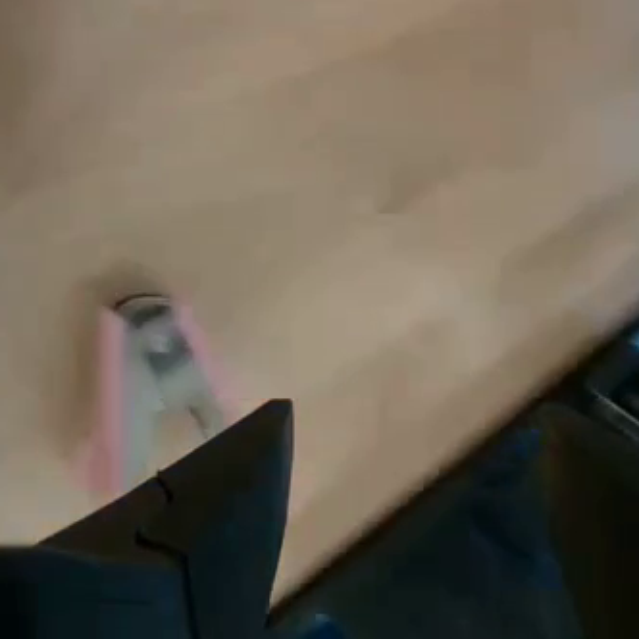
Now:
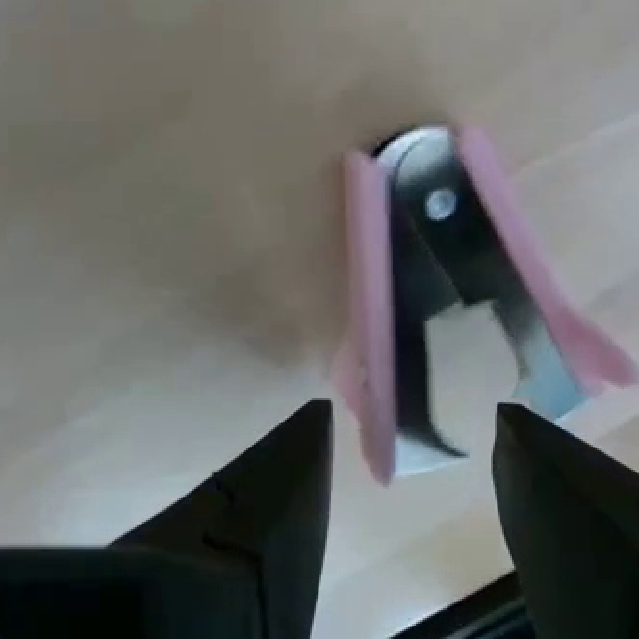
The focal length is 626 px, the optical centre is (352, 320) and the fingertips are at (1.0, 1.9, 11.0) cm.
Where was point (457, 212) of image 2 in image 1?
[171, 351]
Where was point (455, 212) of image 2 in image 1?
[170, 351]
